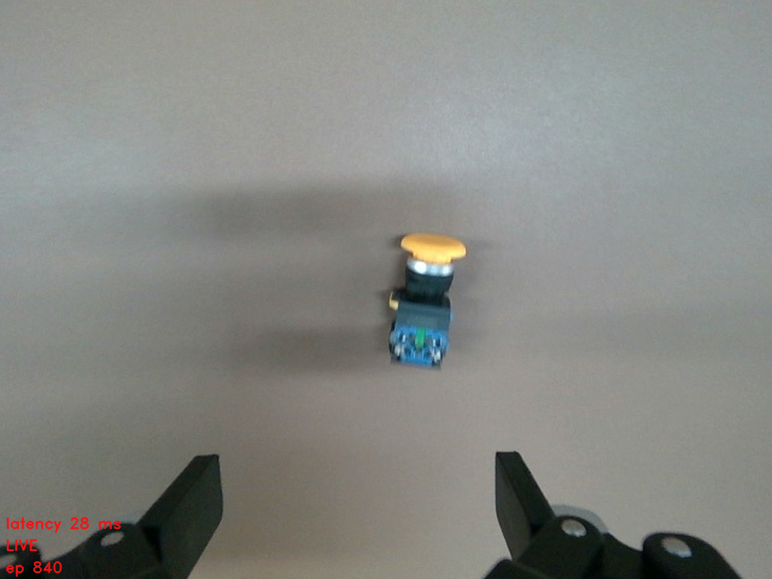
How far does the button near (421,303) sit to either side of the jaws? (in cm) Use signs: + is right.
3.2
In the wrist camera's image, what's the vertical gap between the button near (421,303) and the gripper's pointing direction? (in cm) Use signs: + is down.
-3.8
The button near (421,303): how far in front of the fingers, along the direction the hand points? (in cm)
12.9
